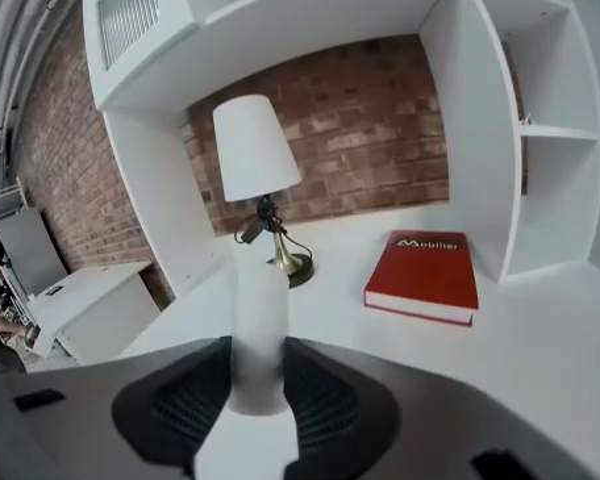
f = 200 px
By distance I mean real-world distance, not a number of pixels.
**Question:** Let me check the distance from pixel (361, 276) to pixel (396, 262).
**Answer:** 3.0 inches

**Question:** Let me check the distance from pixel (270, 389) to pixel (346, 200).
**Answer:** 21.6 inches

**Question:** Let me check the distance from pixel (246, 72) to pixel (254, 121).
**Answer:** 10.1 inches

